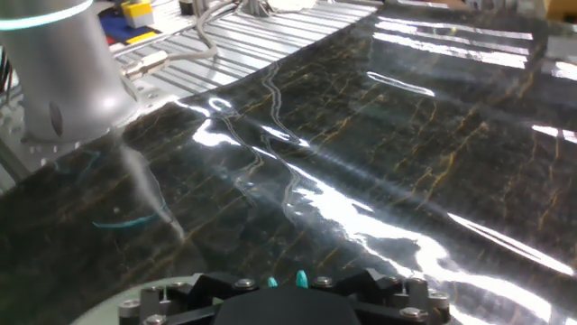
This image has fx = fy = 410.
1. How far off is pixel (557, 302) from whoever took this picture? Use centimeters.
30.7 centimeters.
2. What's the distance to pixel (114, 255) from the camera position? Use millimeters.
395 millimeters.
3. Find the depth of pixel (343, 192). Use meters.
0.434 meters.
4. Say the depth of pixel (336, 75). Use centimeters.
67.6 centimeters.
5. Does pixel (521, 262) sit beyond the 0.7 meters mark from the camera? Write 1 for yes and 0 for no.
0
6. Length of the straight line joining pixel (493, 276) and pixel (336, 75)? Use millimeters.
425 millimeters.
